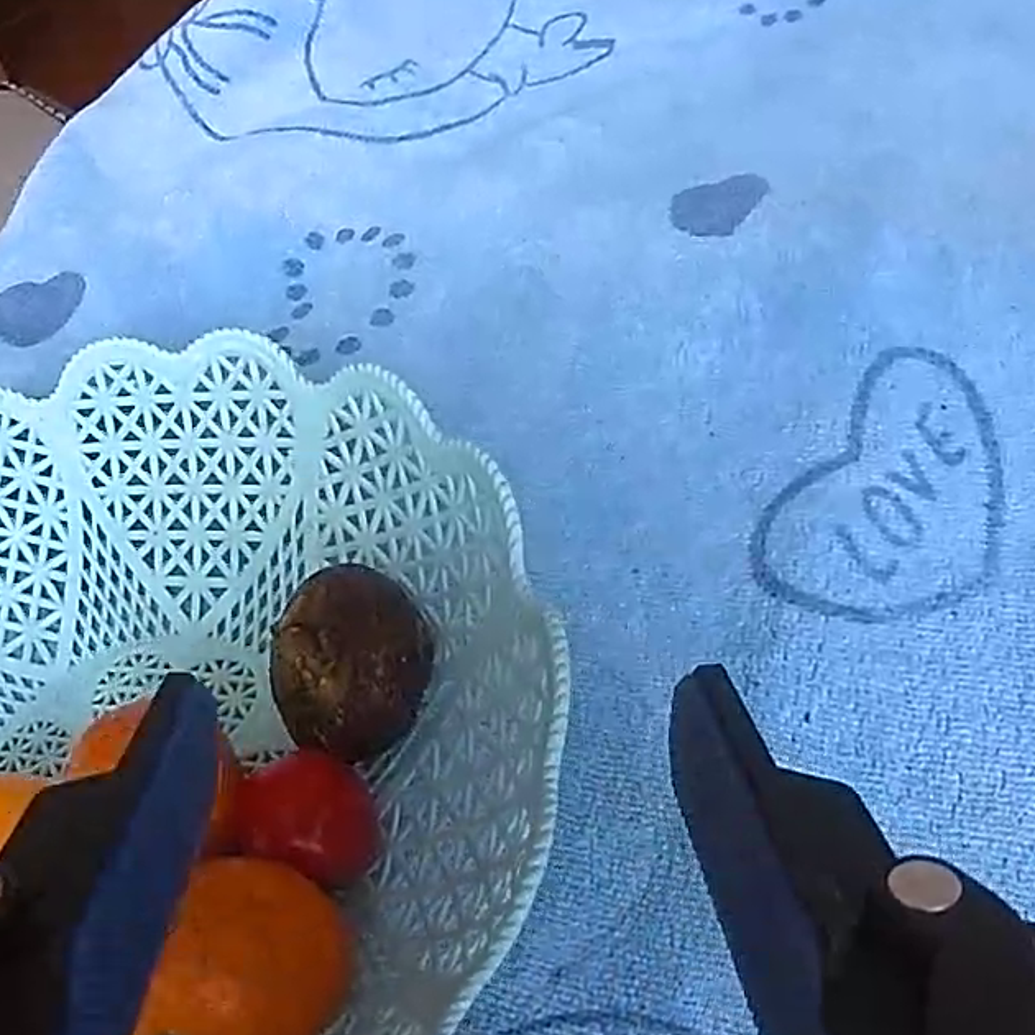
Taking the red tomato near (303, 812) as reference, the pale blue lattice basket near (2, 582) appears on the left side in the photo.
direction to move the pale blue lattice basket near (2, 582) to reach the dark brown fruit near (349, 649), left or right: right
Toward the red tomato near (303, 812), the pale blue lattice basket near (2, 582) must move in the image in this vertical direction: down.
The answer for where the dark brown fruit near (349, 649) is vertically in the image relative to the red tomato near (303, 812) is up.
